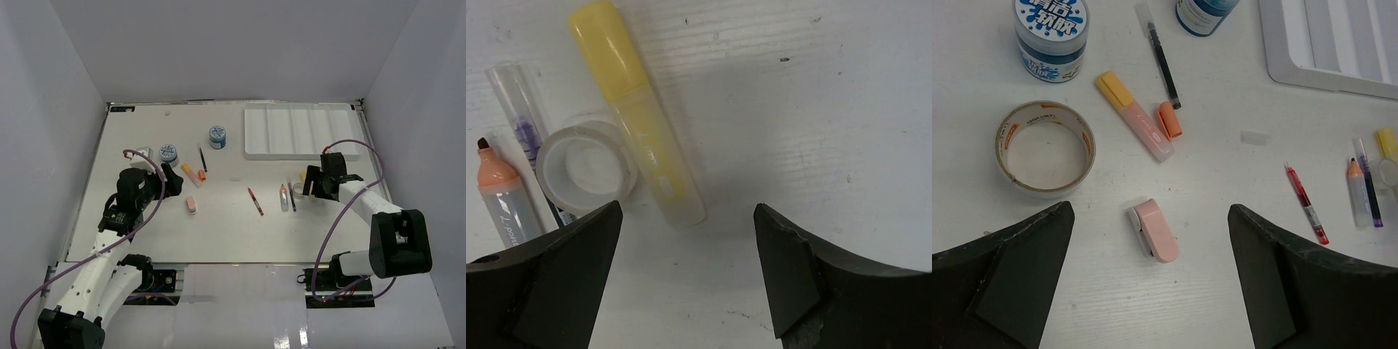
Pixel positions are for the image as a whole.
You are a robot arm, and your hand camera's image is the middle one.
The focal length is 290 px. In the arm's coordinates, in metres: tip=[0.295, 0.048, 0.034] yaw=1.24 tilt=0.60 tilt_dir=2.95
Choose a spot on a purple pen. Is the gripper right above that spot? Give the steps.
Purple pen: pixel (520, 109)
Going straight down, the gripper lands at: (690, 201)
Error right in the picture ≈ -0.097 m
Error up in the picture ≈ 0.049 m
Picture right, in the arm's axes = (cos(yaw), sin(yaw)) = (cos(1.24), sin(1.24)) = (0.325, 0.946)
Picture up, in the arm's axes = (-sin(yaw), cos(yaw)) = (-0.946, 0.325)
Move = error right * picture right + error up * picture up = -0.097 * (0.325, 0.946) + 0.049 * (-0.946, 0.325) = (-0.078, -0.076) m
Target = tip + move = (0.295, 0.048) + (-0.078, -0.076) = (0.217, -0.028) m
Length of the move = sqrt((-0.078)^2 + (-0.076)^2) = 0.109 m
Lined up (within 0.02 m)? 0.109 >= 0.02, so no
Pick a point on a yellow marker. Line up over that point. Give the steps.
Yellow marker: pixel (640, 116)
Going straight down, the gripper lands at: (690, 201)
Error right in the picture ≈ -0.024 m
Error up in the picture ≈ 0.048 m
Picture right, in the arm's axes = (cos(yaw), sin(yaw)) = (cos(1.24), sin(1.24)) = (0.325, 0.946)
Picture up, in the arm's axes = (-sin(yaw), cos(yaw)) = (-0.946, 0.325)
Move = error right * picture right + error up * picture up = -0.024 * (0.325, 0.946) + 0.048 * (-0.946, 0.325) = (-0.053, -0.007) m
Target = tip + move = (0.295, 0.048) + (-0.053, -0.007) = (0.242, 0.041) m
Length of the move = sqrt((-0.053)^2 + (-0.007)^2) = 0.053 m
Lined up to begin with (within 0.02 m)? 0.053 >= 0.02, so no
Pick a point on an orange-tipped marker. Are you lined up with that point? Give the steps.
Orange-tipped marker: pixel (506, 200)
Going straight down, the gripper lands at: (690, 201)
Error right in the picture ≈ -0.110 m
Error up in the picture ≈ -0.003 m
Picture right, in the arm's axes = (cos(yaw), sin(yaw)) = (cos(1.24), sin(1.24)) = (0.325, 0.946)
Picture up, in the arm's axes = (-sin(yaw), cos(yaw)) = (-0.946, 0.325)
Move = error right * picture right + error up * picture up = -0.110 * (0.325, 0.946) + (-0.003) * (-0.946, 0.325) = (-0.033, -0.105) m
Target = tip + move = (0.295, 0.048) + (-0.033, -0.105) = (0.262, -0.057) m
Length of the move = sqrt((-0.033)^2 + (-0.105)^2) = 0.110 m
Lined up (within 0.02 m)? 0.110 >= 0.02, so no
